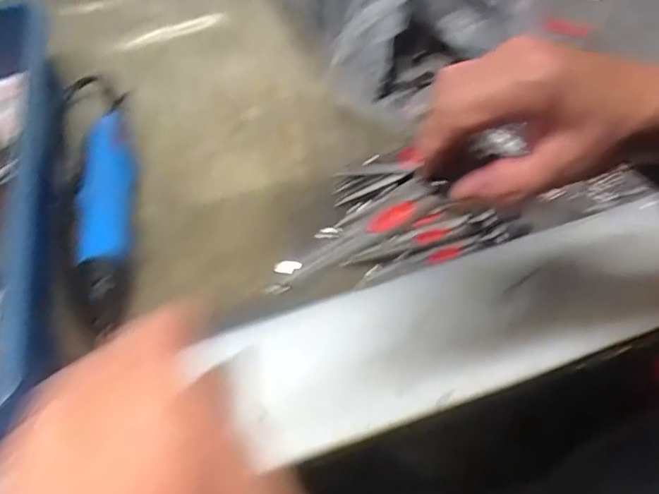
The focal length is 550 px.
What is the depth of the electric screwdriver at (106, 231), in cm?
43.1
